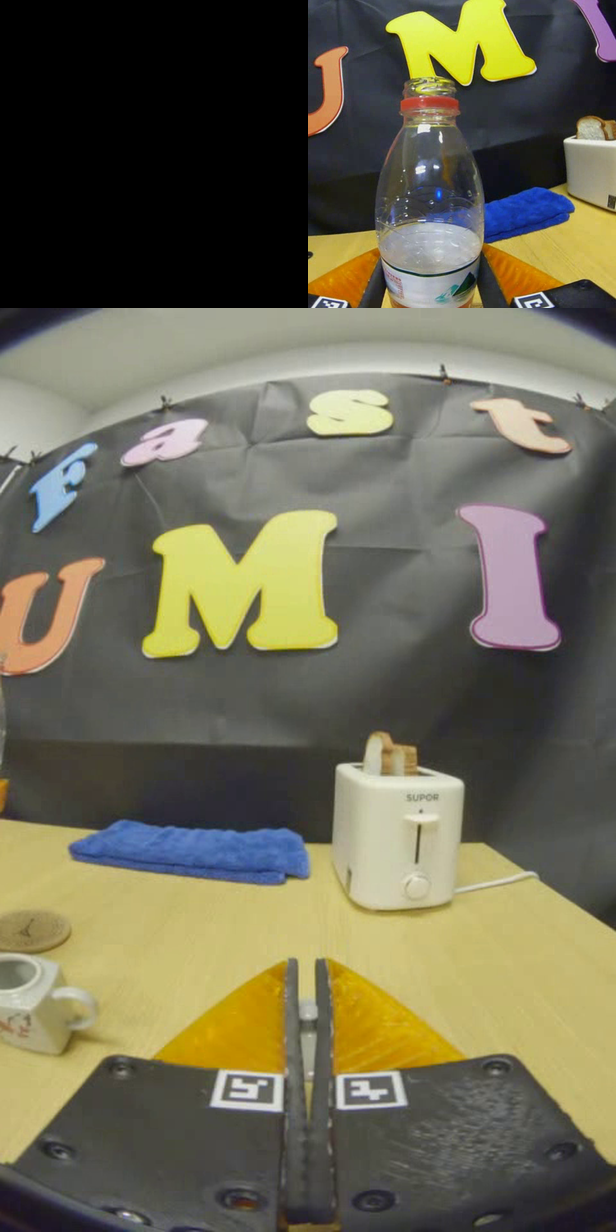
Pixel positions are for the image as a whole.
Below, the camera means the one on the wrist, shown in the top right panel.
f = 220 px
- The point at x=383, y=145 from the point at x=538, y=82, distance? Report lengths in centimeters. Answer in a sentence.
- The distance from the point at x=383, y=145 to the point at x=538, y=82 is 40.6 cm.
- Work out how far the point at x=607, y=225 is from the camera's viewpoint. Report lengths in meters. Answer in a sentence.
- From where the picture was taken, the point at x=607, y=225 is about 0.302 m away.
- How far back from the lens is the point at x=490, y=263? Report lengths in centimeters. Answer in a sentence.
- The camera is separated from the point at x=490, y=263 by 10.7 cm.
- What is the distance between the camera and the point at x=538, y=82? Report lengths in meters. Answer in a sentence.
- Looking through the camera, the point at x=538, y=82 is about 0.465 m away.
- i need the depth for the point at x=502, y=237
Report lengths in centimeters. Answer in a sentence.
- Measured from the camera, the point at x=502, y=237 is 35.8 cm away.
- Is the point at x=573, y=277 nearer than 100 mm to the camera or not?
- no
